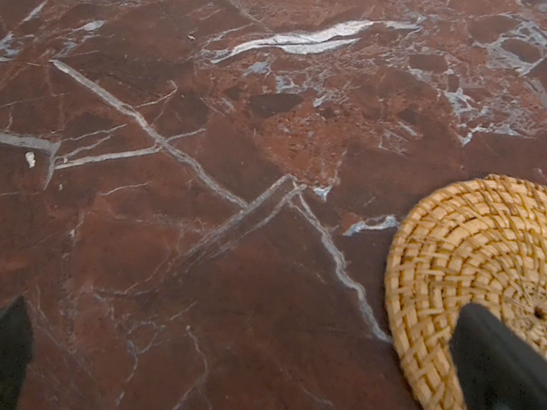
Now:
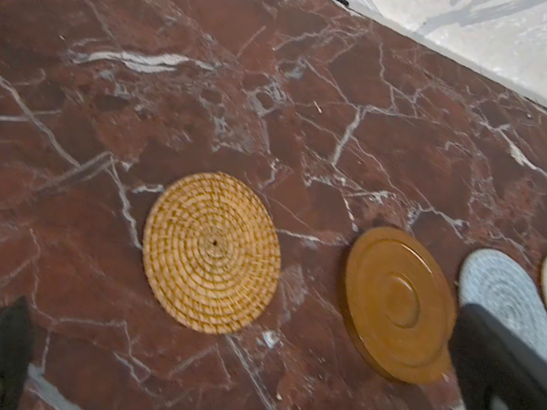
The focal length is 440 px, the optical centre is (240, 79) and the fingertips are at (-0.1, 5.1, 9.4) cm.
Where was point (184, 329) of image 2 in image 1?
out of view
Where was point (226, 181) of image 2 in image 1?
[512, 189]
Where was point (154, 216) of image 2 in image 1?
[398, 273]
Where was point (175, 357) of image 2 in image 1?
out of view
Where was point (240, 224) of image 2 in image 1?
out of view
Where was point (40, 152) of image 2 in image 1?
[184, 194]
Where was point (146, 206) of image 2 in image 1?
[376, 257]
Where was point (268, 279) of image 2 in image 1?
out of view
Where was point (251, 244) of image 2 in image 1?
out of view
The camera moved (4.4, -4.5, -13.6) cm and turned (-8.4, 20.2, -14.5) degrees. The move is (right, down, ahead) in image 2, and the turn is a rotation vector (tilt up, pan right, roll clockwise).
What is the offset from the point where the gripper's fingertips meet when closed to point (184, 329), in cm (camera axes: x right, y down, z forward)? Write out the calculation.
In image 1: out of view, so can't triangulate
Depth by eye: about 29.5 cm
Right of the camera: about -3.8 cm
Down from the camera: about 15.7 cm
Offset = (right, down, depth) - fingertips = (-3.8, 15.7, 29.5) - (-0.1, 5.1, 9.4) = (-3.7, 10.6, 20.1) cm
Between the fingers? no
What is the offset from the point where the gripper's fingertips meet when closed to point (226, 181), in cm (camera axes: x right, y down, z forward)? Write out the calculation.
In image 1: (512, 189)
Lens distortion: small
Without the rotation = (512, 189) rotated by (8.4, -20.2, 14.5) degrees = (304, 150)
Shift in x = 304 - 226 = 78 px
Pixels from centre = 304 - 240 = 64 px
Depth = (focal length * move right - pixels from centre * move ahead) / shift = (440 * 4.4 - 64 * (-13.6)) / 78 = (1936 - (-870.4)) / 78 = 2806.4 / 78 = 36.0 cm
Right of the camera: about -1.2 cm
Down from the camera: about 7.8 cm
Offset = (right, down, depth) - fingertips = (-1.2, 7.8, 36.0) - (-0.1, 5.1, 9.4) = (-1.1, 2.7, 26.6) cm
Between the fingers? no
